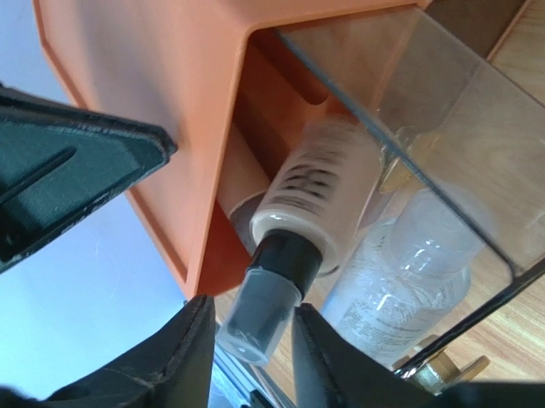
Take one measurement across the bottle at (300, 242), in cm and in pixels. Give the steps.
Real size ≈ 3.5 cm
Edge pixels: (253, 216), (338, 264)
Size in the image = √((338 - 253)² + (264 - 216)²) = 98 px
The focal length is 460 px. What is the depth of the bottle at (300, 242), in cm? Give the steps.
Depth = focal length × real size / size in the image = 460 × 3.5 / 98 = 16.4 cm
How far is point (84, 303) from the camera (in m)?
0.685
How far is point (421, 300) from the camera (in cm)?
16.4
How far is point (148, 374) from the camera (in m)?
0.085
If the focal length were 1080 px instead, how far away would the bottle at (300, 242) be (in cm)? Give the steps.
Depth = focal length × real size / size in the image = 1080 × 3.5 / 98 = 38.6 cm
